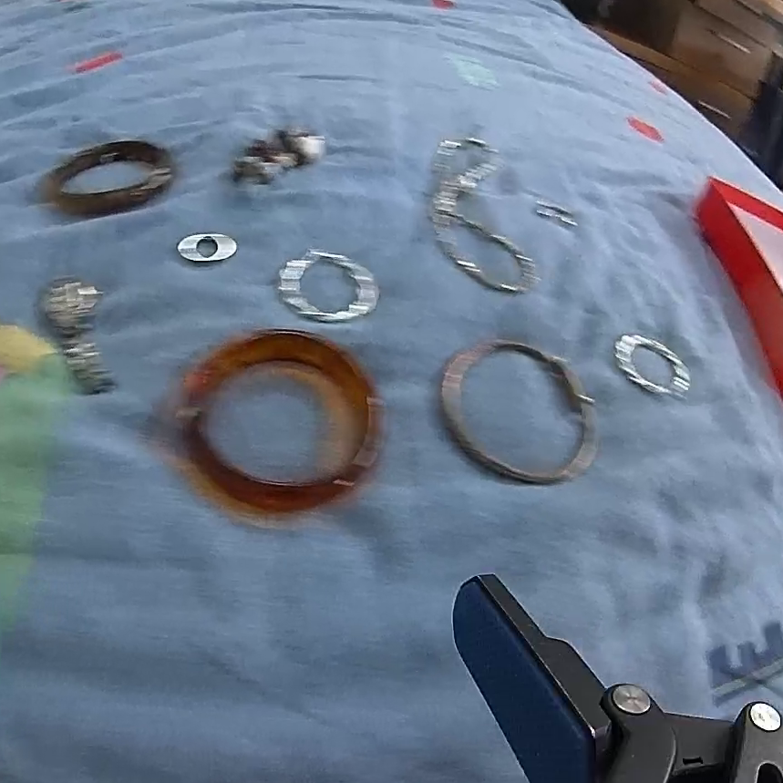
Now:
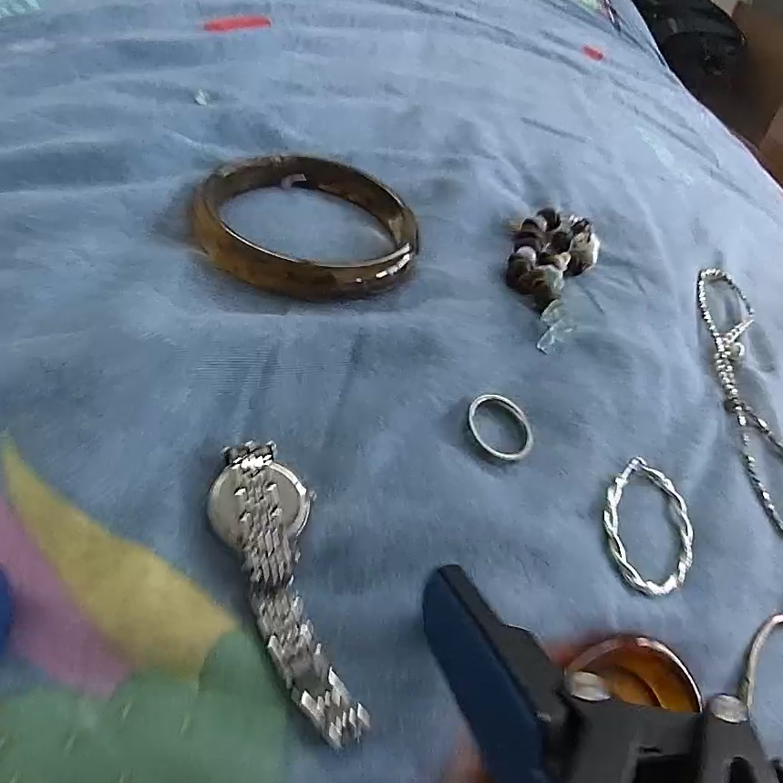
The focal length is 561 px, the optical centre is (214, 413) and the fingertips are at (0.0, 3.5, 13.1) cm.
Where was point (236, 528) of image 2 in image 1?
[51, 311]
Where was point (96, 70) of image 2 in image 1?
out of view
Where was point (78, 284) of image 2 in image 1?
out of view
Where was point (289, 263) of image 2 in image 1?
[90, 196]
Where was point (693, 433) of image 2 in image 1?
[386, 234]
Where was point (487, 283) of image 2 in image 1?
[216, 181]
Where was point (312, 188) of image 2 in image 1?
[121, 159]
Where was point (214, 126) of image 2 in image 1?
[65, 138]
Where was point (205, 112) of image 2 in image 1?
[59, 131]
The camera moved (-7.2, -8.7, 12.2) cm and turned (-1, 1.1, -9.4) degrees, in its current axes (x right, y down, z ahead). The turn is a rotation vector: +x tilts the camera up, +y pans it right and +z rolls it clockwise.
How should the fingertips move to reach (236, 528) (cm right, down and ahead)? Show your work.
Same point in image 1: (51, 311)
Lens distortion: small
With the camera's turn undone = (51, 311) rotated by (1, -1.1, 9.4) degrees = (59, 274)
Shift in y = 274 - 528 = -254 px
Pixels from centre = 274 - 413 = -139 px
Depth = (focal length · move down - pixels from centre · move ahead) / shift = (561 · (-8.7) - (-139) · 12.2) / (-254) = (-4880.7 - (-1695.8)) / (-254) = -3184.9 / (-254) = 12.5 cm
Right of the camera = (x - centre x) · depth / focal length = (236 - 214) · 12.5 / 561 = 0.5 cm
Down from the camera = (y - centre y) · depth / focal length = (528 - 413) · 12.5 / 561 = 2.6 cm
From the fingertips = (right, down, depth) - fingertips = (0.5, 2.6, 12.5) - (0.0, 3.5, 13.1) = (0.5, -0.9, -0.6) cm
Is that point where the fingertips would close? yes
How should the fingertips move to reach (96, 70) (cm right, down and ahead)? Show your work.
Same point in image 1: out of view, so can't triangulate
Depth by eye ≈ 22.8 cm
Right of the camera ≈ -5.7 cm
Down from the camera ≈ -16.4 cm
From the fingertips = (right, down, depth) - fingertips = (-5.7, -16.4, 22.8) - (0.0, 3.5, 13.1) = (-5.7, -19.9, 9.7) cm
Is that point where the fingertips would close? no
